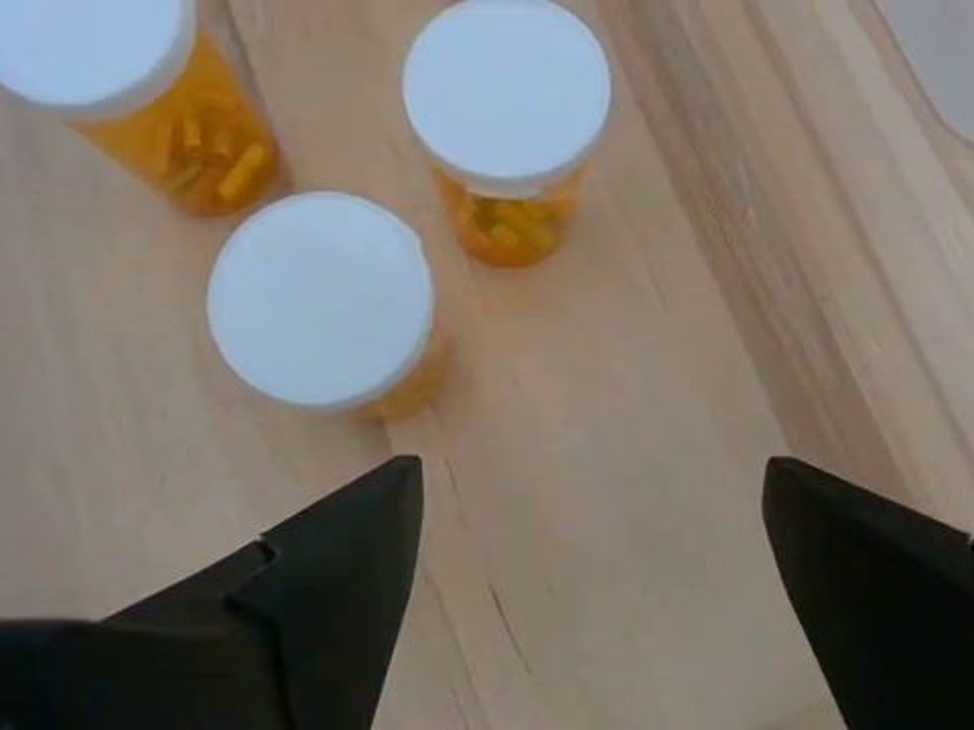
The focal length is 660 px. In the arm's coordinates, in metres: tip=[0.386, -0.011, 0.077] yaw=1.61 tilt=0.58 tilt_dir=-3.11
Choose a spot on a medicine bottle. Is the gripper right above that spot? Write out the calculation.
Medicine bottle: at (112, 61)
Spot straight below the gripper: (577, 496)
Gap right in the picture ~ -0.105 m
Gap up in the picture ~ 0.091 m
Picture right, in the arm's axes = (cos(yaw), sin(yaw)) = (cos(1.61), sin(1.61)) = (-0.039, 0.999)
Picture up, in the arm's axes = (-sin(yaw), cos(yaw)) = (-0.999, -0.039)
Move = gap right * picture right + gap up * picture up = -0.105 * (-0.039, 0.999) + 0.091 * (-0.999, -0.039) = (-0.087, -0.108) m
New position = tip + move = (0.386, -0.011) + (-0.087, -0.108) = (0.299, -0.119) m
Length of the move = sqrt((-0.087)**2 + (-0.108)**2) = 0.139 m
Lined up (within 0.02 m)? 0.139 >= 0.02, so no
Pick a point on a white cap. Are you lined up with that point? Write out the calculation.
White cap: at (321, 305)
Spot straight below the gripper: (577, 496)
Gap right in the picture ~ -0.055 m
Gap up in the picture ~ 0.036 m
Picture right, in the arm's axes = (cos(yaw), sin(yaw)) = (cos(1.61), sin(1.61)) = (-0.039, 0.999)
Picture up, in the arm's axes = (-sin(yaw), cos(yaw)) = (-0.999, -0.039)
Move = gap right * picture right + gap up * picture up = -0.055 * (-0.039, 0.999) + 0.036 * (-0.999, -0.039) = (-0.034, -0.056) m
New position = tip + move = (0.386, -0.011) + (-0.034, -0.056) = (0.352, -0.067) m
Length of the move = sqrt((-0.034)**2 + (-0.056)**2) = 0.066 m
Lined up (within 0.02 m)? 0.066 >= 0.02, so no
